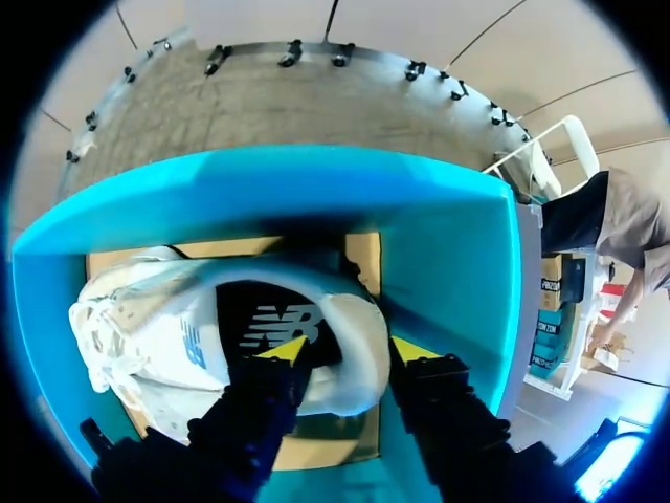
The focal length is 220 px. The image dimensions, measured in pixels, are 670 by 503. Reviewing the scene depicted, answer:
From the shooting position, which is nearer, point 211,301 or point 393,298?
point 211,301

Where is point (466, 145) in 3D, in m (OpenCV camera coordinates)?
(0.780, -0.753, 1.186)

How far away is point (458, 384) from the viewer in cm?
6.9

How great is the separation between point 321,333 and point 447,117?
5.140 feet

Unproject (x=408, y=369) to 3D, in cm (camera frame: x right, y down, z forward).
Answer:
(2.4, 4.6, 8.0)

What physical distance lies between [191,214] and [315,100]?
120.2cm

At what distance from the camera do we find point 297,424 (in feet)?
0.58

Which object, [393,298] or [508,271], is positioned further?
[393,298]

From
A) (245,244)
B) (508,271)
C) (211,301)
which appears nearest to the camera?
(508,271)

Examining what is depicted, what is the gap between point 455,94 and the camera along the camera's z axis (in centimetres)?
112.9

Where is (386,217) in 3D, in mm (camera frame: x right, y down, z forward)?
(22, -24, 126)

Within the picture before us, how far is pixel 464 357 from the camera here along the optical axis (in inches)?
3.57

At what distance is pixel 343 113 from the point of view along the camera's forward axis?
982 mm

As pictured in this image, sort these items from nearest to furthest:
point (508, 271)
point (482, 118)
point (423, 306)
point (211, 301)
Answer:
point (508, 271) < point (211, 301) < point (423, 306) < point (482, 118)

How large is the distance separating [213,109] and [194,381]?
1.30 meters

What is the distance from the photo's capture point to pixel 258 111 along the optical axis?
0.87 meters

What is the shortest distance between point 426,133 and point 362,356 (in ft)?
4.49

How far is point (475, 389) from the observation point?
79 millimetres

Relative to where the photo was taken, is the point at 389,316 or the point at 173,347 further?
the point at 389,316

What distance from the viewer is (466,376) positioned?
71 millimetres

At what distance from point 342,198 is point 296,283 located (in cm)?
4.0

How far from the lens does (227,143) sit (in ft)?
2.77

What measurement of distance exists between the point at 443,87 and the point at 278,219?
5.838ft
